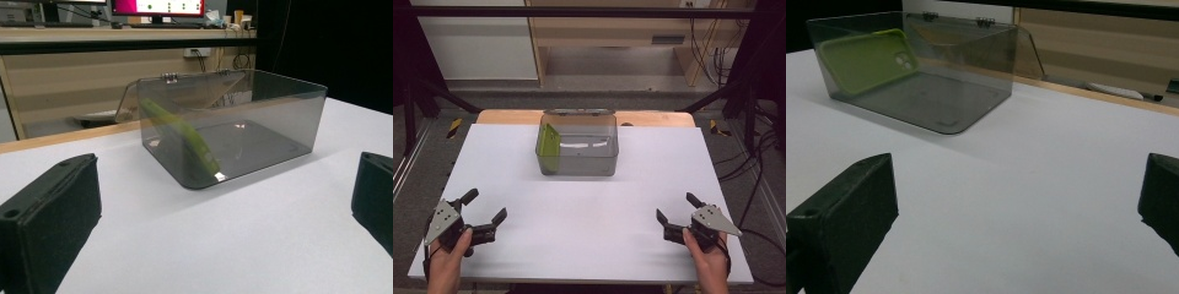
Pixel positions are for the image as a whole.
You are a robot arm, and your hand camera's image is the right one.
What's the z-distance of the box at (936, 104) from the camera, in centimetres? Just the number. 28.1
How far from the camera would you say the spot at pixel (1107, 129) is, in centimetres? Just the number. 31.8
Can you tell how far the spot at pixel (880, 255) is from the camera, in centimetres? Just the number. 17.2
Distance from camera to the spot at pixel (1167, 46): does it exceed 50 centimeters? Yep.
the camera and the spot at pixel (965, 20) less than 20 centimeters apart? Nope.
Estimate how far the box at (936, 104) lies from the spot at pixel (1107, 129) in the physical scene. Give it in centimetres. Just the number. 20.4
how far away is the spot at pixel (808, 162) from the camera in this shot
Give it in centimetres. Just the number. 25.5
